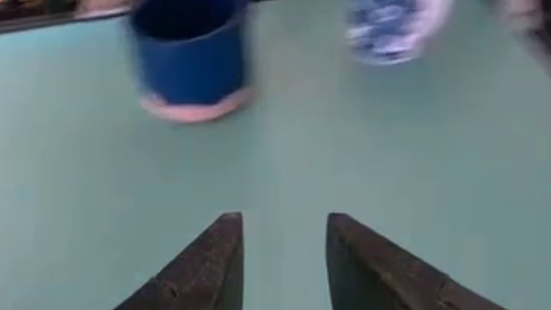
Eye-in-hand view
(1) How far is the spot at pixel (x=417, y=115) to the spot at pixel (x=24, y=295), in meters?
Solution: roughly 0.333 meters
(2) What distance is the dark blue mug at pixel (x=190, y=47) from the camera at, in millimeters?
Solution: Its depth is about 392 millimeters.
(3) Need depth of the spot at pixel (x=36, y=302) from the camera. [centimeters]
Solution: That's 32.4 centimeters.
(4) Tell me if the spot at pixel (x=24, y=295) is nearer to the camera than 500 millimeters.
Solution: yes
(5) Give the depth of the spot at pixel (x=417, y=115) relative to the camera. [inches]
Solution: About 17.3 inches from the camera.
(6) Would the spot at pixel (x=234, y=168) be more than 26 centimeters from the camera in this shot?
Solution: yes
